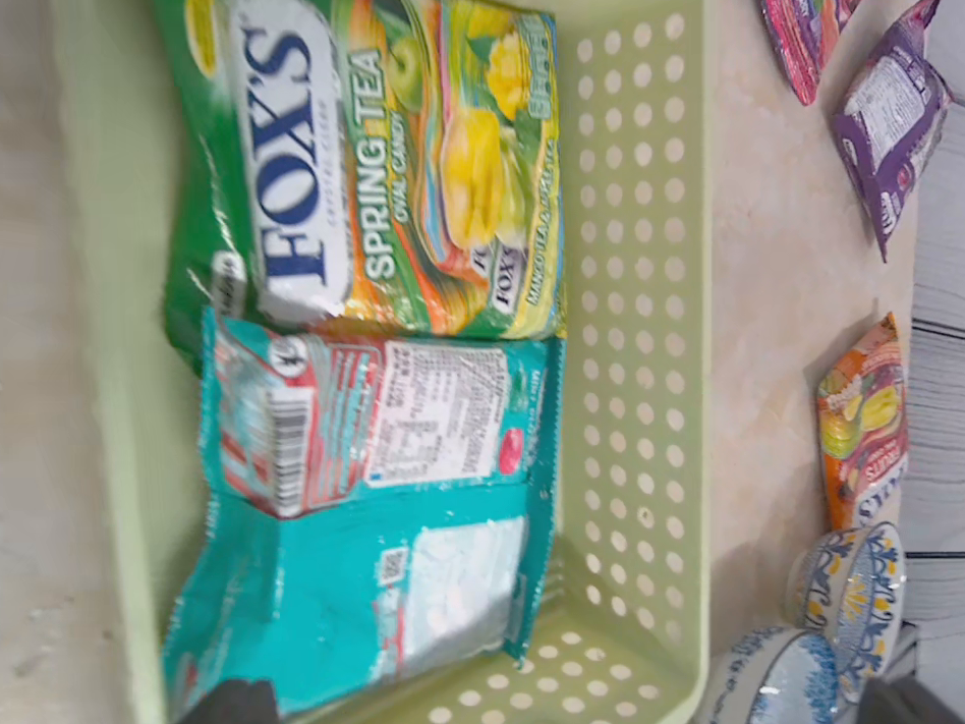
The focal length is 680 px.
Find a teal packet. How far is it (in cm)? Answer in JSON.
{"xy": [331, 598], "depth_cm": 22.8}
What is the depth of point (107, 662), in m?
0.213
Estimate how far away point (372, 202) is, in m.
0.225
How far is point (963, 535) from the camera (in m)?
0.666
